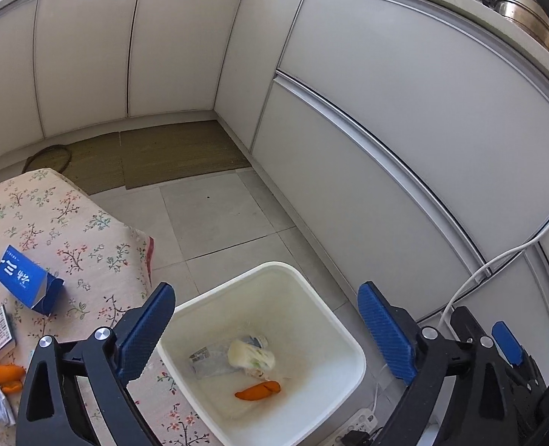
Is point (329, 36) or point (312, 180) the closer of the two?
point (329, 36)

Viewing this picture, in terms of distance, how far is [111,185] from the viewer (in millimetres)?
635

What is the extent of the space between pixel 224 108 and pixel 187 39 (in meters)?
0.354

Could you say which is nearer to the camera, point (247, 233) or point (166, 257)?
point (166, 257)

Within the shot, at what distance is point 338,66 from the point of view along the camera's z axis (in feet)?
1.380

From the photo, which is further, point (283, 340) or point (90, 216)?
point (283, 340)

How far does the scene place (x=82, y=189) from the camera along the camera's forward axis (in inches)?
23.05

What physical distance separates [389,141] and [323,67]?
0.245 meters

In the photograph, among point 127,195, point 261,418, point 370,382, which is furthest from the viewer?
point 127,195

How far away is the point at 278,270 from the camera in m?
0.340

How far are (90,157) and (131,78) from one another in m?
0.349

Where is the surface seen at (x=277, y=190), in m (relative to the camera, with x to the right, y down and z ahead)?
(0.010, -0.110, 0.797)

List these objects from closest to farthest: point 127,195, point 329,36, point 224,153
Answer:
1. point 329,36
2. point 127,195
3. point 224,153

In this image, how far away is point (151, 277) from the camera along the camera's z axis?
515mm

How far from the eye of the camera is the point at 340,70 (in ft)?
1.388

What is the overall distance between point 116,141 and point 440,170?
1079 millimetres

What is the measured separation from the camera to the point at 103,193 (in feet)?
1.989

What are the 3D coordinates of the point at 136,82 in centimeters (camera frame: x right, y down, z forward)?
(-53.3, -54.6, 66.6)

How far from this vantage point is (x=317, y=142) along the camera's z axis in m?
0.544

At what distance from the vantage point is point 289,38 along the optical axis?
49.8 cm

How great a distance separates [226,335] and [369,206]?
409mm

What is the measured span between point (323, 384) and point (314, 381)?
4.0 cm

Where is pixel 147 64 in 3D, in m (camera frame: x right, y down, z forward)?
(-0.477, -0.605, 0.632)
